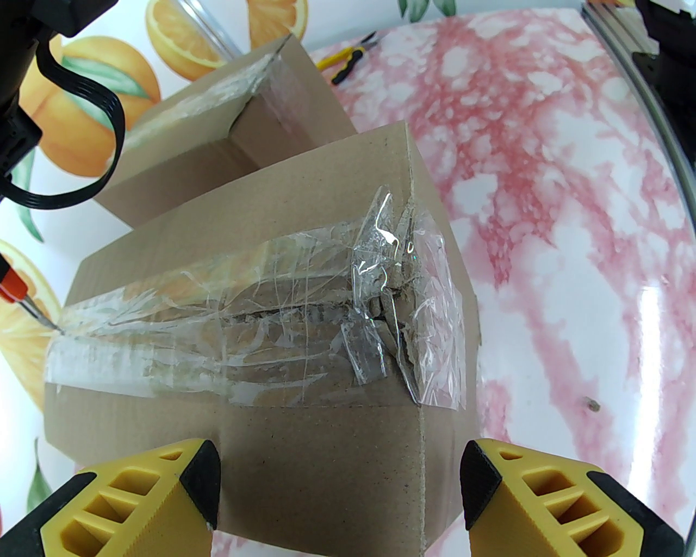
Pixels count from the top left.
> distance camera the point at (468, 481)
Approximately 3.4 in.
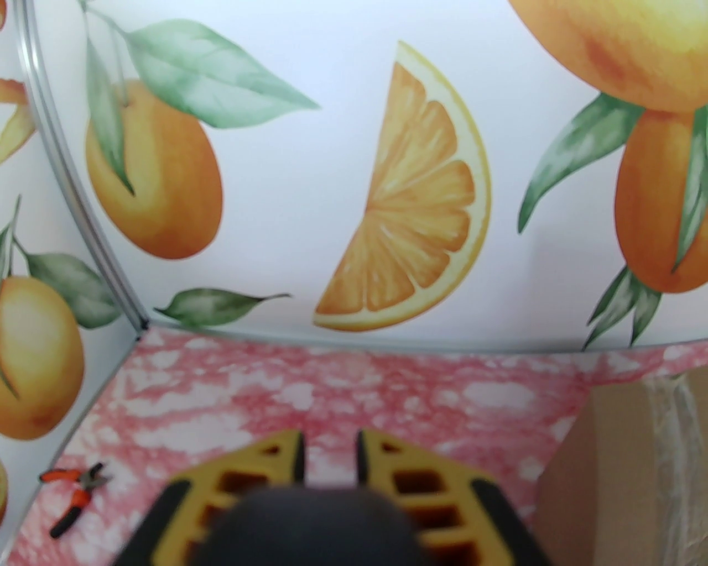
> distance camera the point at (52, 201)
Approximately 18.6 in.
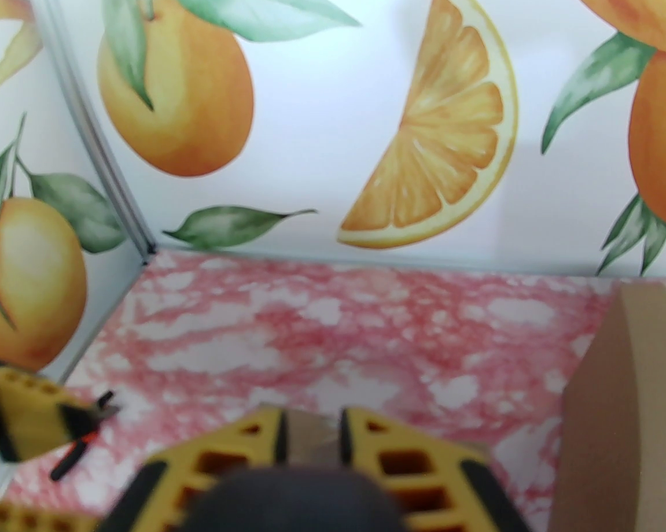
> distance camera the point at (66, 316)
Approximately 20.6 in.
